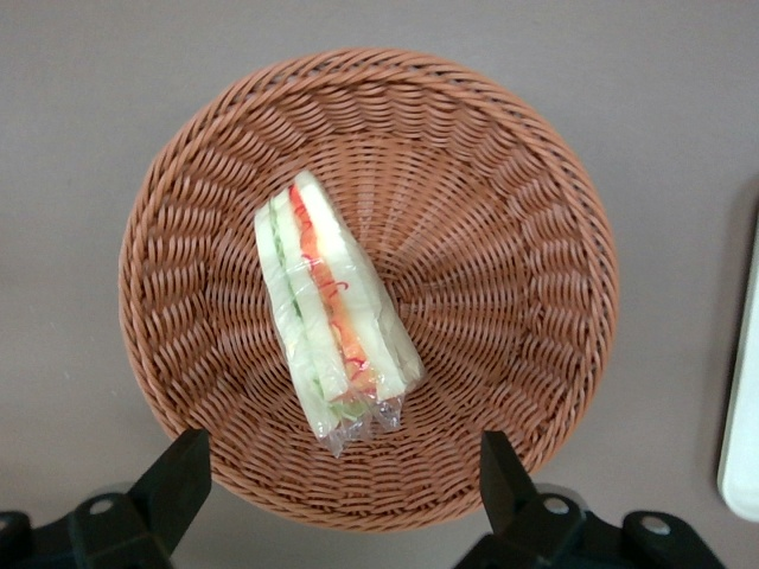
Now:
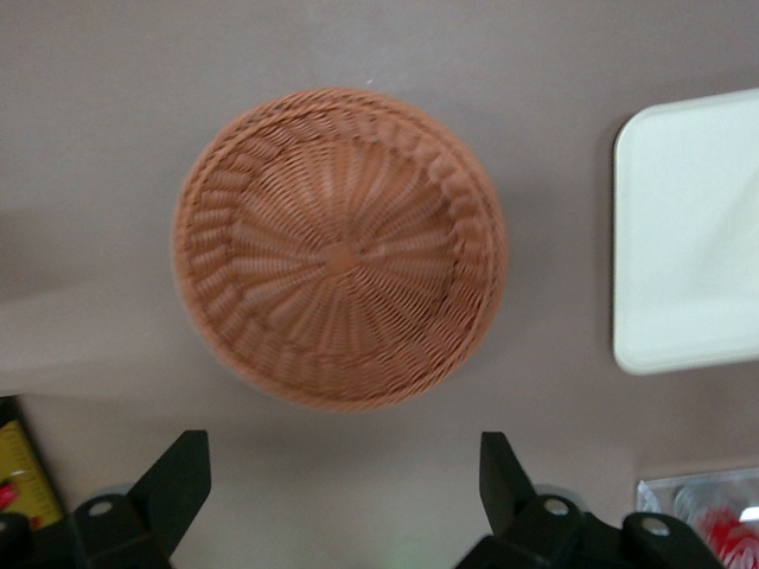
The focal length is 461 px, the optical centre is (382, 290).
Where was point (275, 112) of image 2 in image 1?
[312, 73]
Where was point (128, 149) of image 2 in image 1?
[89, 110]
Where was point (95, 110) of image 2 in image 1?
[50, 47]
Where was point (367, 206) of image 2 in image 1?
[414, 237]
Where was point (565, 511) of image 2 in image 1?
on the gripper
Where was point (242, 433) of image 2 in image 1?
hidden
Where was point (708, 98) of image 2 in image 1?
out of view
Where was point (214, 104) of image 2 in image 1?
[222, 66]
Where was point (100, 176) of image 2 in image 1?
[41, 140]
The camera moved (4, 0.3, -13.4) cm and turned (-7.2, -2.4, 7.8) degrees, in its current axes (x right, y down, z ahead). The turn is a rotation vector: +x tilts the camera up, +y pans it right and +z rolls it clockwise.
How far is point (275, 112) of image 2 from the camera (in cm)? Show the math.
Match in image 1: (312, 73)
Lens distortion: small
Corrected for the turn = (312, 73) rotated by (7.2, 2.4, -7.8) degrees = (293, 11)
Shift in y = 11 - 112 = -101 px
Pixels from centre = 11 - 290 = -279 px
Depth = (focal length × move down - pixels from centre × move ahead) / shift = (461 × 0.3 - (-279) × (-13.4)) / (-101) = (138.3 - 3738.6) / (-101) = -3600.3 / (-101) = 35.6 cm
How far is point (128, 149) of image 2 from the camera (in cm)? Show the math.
Match in image 1: (89, 110)
Lens distortion: small
Corrected for the turn = (89, 110) rotated by (7.2, 2.4, -7.8) degrees = (75, 88)
Shift in y = 88 - 149 = -61 px
Pixels from centre = 88 - 290 = -202 px
Depth = (focal length × move down - pixels from centre × move ahead) / shift = (461 × 0.3 - (-202) × (-13.4)) / (-61) = (138.3 - 2706.8) / (-61) = -2568.5 / (-61) = 42.1 cm
